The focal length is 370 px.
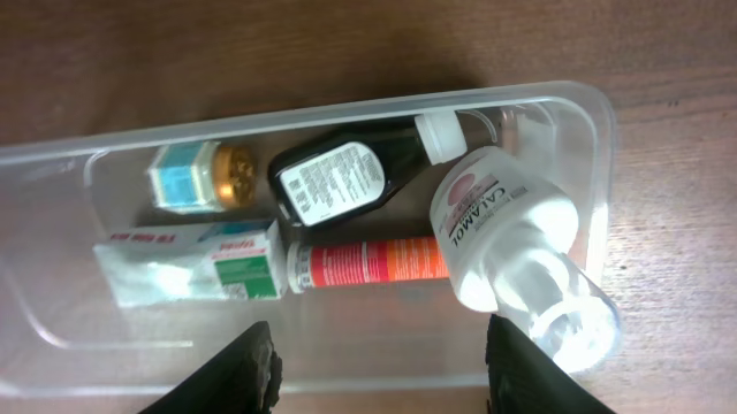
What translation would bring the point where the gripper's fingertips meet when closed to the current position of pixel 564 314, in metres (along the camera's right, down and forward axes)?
(0.067, 0.001, 0.029)

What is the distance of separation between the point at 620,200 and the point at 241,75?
10.01 inches

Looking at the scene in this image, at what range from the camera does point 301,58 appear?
22.6 centimetres

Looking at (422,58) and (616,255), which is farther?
(616,255)

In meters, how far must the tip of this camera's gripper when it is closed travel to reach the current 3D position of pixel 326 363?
0.236

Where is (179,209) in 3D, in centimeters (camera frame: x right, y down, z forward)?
(-11.3, 0.3, 22.6)

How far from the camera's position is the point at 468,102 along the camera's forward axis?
5.47 inches

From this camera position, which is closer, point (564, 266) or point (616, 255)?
point (564, 266)

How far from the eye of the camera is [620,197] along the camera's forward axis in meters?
0.238

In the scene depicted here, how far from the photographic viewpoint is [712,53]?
0.675ft

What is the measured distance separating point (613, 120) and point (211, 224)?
265mm

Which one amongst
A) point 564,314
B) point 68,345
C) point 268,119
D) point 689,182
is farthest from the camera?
point 68,345

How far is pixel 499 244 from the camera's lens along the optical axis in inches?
5.75

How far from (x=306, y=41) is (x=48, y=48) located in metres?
0.168

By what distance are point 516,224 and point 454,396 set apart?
0.221 meters

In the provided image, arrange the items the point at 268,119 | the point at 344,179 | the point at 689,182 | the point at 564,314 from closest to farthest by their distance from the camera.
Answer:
the point at 564,314, the point at 268,119, the point at 344,179, the point at 689,182

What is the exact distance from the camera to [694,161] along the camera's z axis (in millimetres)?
226

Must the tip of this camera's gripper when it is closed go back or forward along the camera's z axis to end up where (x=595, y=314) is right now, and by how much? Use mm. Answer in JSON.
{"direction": "forward", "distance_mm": 28}

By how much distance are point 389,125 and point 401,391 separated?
22.4cm

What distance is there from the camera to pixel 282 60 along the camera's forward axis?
227mm

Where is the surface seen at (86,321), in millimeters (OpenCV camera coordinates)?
(-236, 98, 313)

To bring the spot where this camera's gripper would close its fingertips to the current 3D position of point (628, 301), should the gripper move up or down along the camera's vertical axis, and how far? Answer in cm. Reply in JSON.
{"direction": "down", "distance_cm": 3.4}

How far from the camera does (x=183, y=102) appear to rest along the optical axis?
241mm

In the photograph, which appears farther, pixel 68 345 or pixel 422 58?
pixel 68 345

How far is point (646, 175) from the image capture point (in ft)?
0.761

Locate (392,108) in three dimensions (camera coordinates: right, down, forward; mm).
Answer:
(10, -38, 145)

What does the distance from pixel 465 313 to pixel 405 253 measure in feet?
0.274
